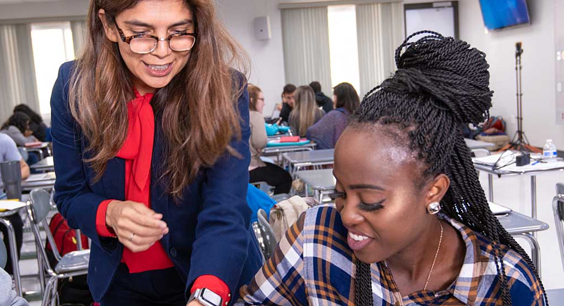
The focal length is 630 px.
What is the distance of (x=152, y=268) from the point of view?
1282mm

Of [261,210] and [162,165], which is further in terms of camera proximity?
[261,210]

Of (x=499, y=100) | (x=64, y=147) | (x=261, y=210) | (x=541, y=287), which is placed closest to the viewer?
(x=541, y=287)

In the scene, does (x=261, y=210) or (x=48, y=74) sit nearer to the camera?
(x=261, y=210)

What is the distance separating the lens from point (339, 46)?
12079 millimetres

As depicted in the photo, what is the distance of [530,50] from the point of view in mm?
9452

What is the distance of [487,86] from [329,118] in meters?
4.48

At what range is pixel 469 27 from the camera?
456 inches

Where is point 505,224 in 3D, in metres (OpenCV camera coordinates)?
(0.89, 0.29, 2.53)

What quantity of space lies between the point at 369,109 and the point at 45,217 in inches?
99.1

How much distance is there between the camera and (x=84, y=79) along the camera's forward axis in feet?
4.05

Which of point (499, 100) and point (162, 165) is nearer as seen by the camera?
point (162, 165)

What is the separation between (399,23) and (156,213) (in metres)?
11.3

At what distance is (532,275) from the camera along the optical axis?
1.07 m

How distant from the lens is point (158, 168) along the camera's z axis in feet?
4.10

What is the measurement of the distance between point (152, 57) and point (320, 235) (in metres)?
0.46

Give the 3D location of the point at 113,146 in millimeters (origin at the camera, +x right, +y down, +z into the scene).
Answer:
(-326, -12, 1220)

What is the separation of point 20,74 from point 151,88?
10944 mm

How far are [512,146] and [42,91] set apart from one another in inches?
320

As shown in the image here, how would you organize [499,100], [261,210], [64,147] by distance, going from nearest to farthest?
1. [64,147]
2. [261,210]
3. [499,100]

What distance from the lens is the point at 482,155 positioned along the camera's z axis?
448 centimetres

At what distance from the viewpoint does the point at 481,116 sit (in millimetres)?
1136

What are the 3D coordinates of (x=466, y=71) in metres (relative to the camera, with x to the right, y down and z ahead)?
(0.32, -0.14, 1.10)
